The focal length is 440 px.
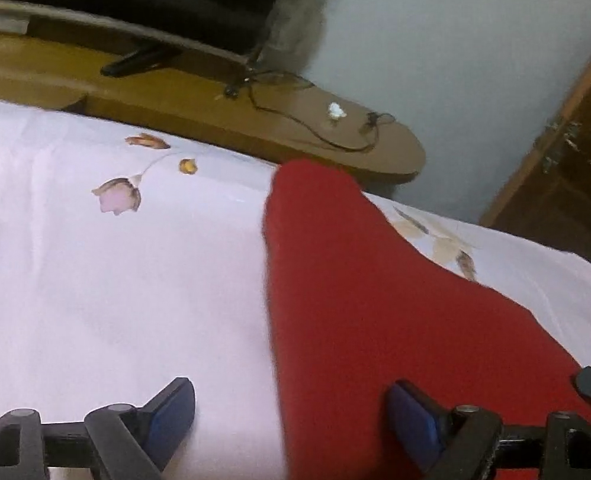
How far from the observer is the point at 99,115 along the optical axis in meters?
0.566

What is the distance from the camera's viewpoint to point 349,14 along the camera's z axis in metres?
0.956

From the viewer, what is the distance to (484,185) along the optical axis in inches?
54.08

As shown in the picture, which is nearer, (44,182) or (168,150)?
(44,182)

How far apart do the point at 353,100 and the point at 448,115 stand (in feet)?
0.966

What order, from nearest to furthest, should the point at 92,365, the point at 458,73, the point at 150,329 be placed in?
the point at 92,365 → the point at 150,329 → the point at 458,73

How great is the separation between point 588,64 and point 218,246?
1405 mm

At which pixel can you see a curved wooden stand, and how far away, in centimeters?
(186,89), 68.9 centimeters

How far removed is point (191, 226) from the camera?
0.909ft

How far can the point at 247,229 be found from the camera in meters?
0.302

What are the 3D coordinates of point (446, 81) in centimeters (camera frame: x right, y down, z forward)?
(40.8, -43.7, 111.5)

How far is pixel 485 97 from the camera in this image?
1.170 meters

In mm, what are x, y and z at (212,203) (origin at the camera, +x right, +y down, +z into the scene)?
(-57, -25, 307)

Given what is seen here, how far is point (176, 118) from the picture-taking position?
60.4 cm

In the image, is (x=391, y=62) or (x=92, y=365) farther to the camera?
(x=391, y=62)

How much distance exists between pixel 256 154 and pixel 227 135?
2.15 inches

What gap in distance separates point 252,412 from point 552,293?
47.1 centimetres

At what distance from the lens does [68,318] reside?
0.184 metres
